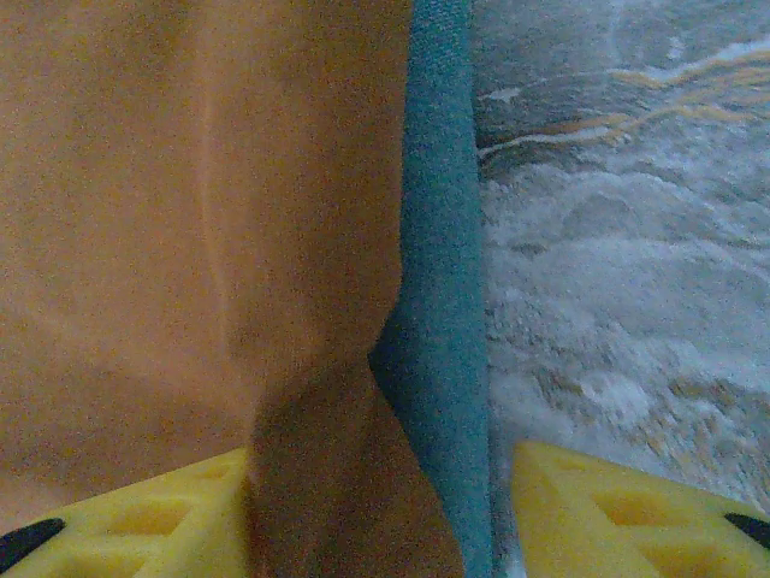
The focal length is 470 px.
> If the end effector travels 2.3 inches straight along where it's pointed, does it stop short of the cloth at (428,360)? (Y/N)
N
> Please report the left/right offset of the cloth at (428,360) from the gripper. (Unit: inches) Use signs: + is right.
0.4
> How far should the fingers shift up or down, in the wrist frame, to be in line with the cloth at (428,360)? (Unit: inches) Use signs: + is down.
-0.2
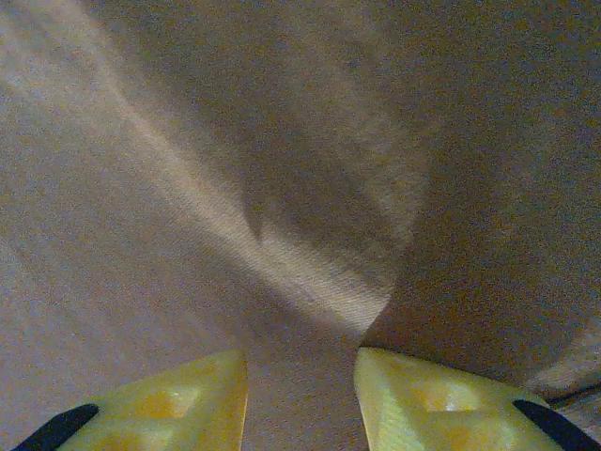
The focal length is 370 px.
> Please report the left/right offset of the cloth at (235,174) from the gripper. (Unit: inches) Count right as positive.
-0.7
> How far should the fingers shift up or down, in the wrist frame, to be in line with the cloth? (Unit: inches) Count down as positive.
-1.8
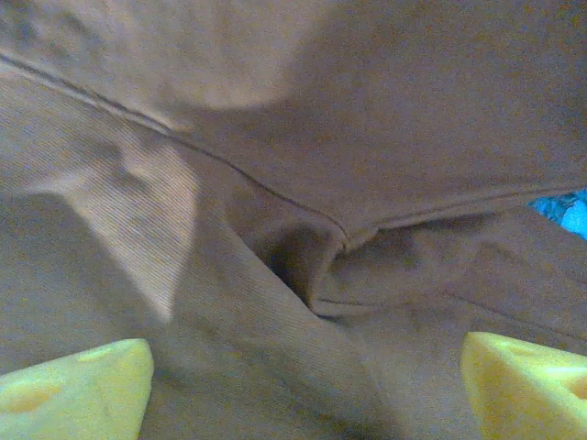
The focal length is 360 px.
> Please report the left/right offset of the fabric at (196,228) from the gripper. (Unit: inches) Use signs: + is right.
-1.2
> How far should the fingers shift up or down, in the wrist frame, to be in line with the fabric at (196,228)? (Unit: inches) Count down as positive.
-1.0
